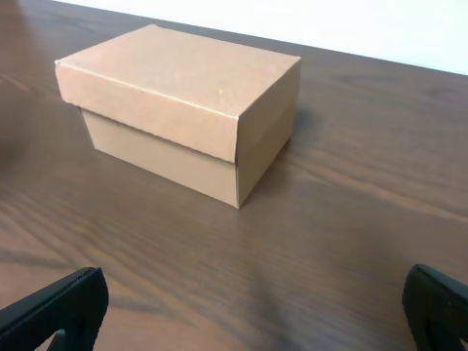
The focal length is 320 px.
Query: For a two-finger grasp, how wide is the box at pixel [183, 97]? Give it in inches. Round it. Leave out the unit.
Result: 6
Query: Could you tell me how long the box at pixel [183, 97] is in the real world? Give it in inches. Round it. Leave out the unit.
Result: 9
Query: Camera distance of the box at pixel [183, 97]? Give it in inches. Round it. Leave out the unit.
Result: 10
